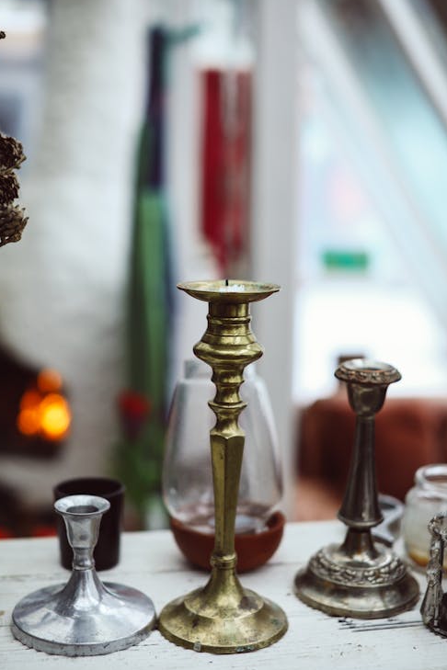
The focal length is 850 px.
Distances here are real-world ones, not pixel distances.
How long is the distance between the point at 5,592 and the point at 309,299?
510cm

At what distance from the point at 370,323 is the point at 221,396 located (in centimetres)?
492

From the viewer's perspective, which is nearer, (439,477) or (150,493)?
(439,477)

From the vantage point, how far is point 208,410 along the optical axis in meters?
0.93

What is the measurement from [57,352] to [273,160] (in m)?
0.80

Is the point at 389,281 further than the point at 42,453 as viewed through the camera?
Yes

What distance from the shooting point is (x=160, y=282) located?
2.34 metres

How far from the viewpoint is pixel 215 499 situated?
804 mm

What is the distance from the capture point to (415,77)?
2.66 metres

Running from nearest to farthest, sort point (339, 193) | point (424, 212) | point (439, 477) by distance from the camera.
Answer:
point (439, 477)
point (424, 212)
point (339, 193)

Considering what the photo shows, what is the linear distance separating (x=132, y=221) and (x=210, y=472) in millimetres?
1522

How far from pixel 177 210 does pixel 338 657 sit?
1.80m

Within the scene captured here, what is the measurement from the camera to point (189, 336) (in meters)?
2.37

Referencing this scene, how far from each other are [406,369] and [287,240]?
2480 millimetres

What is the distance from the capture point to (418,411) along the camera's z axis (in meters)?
2.25

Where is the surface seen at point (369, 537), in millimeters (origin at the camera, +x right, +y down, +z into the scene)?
(154, 214, 896)

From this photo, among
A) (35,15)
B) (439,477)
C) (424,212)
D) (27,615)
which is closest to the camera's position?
(27,615)

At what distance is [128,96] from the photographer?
2.33 meters

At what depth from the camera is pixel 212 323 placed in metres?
0.77

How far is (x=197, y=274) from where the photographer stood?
247cm

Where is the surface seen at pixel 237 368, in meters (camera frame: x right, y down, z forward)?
(0.01, 0.03, 0.77)

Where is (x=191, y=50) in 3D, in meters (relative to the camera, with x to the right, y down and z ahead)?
(-0.09, -0.80, 2.37)
